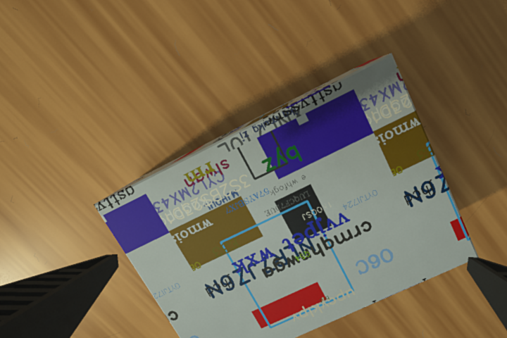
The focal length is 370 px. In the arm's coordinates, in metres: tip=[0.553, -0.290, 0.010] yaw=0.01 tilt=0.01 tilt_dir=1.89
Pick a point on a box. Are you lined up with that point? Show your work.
Box: pixel (294, 214)
Where the gripper would land: (294, 216)
Offset right in the image ≈ 0.000 m
Offset up in the image ≈ 0.000 m
Image right, in the arm's axes = (cos(yaw), sin(yaw)) = (cos(0.01), sin(0.01)) = (1.000, 0.010)
Image up, in the arm's axes = (-sin(yaw), cos(yaw)) = (-0.010, 1.000)
Move = offset right · image right + offset up · image up = 0.000 · (1.000, 0.010) + 0.000 · (-0.010, 1.000) = (0.000, 0.000) m
Goal = tip + move = (0.553, -0.290) + (0.000, 0.000) = (0.553, -0.290) m
Distance to move = √(0.000² + 0.000²) = 0.000 m
Lined up (within 0.02 m)? 0.000 < 0.02, so yes
